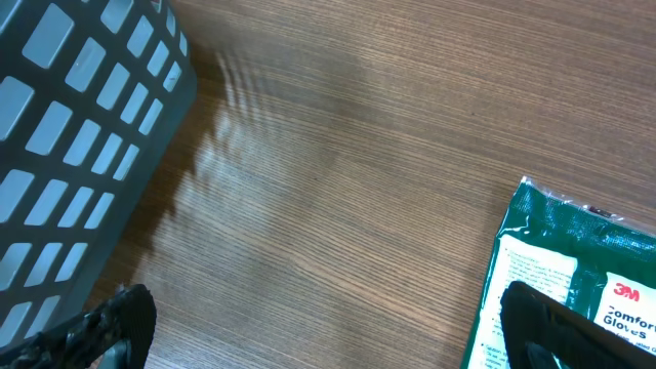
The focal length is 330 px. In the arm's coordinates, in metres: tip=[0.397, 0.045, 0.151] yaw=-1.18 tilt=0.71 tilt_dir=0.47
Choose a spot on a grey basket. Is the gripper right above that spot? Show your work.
Grey basket: at (98, 77)
Going straight down, the gripper lands at: (342, 283)
Offset right in the image: about -0.130 m
Offset up in the image: about 0.110 m
Image right, in the arm's axes = (cos(yaw), sin(yaw)) = (cos(-1.18), sin(-1.18)) = (0.381, -0.925)
Image up, in the arm's axes = (-sin(yaw), cos(yaw)) = (0.925, 0.381)
Move = offset right * image right + offset up * image up = -0.130 * (0.381, -0.925) + 0.110 * (0.925, 0.381) = (0.052, 0.162) m
Goal = tip + move = (0.397, 0.045) + (0.052, 0.162) = (0.449, 0.207) m
Distance to move = sqrt(0.052^2 + 0.162^2) = 0.170 m
Lined up (within 0.02 m)? 0.170 >= 0.02, so no
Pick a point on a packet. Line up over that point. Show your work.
Packet: at (570, 249)
Going straight down, the gripper lands at: (342, 283)
Offset right in the image: about 0.163 m
Offset up in the image: about 0.026 m
Image right, in the arm's axes = (cos(yaw), sin(yaw)) = (cos(-1.18), sin(-1.18)) = (0.381, -0.925)
Image up, in the arm's axes = (-sin(yaw), cos(yaw)) = (0.925, 0.381)
Move = offset right * image right + offset up * image up = 0.163 * (0.381, -0.925) + 0.026 * (0.925, 0.381) = (0.086, -0.141) m
Goal = tip + move = (0.397, 0.045) + (0.086, -0.141) = (0.483, -0.096) m
Distance to move = sqrt(0.086^2 + (-0.141)^2) = 0.165 m
Lined up before the move (within 0.02 m)? 0.165 >= 0.02, so no
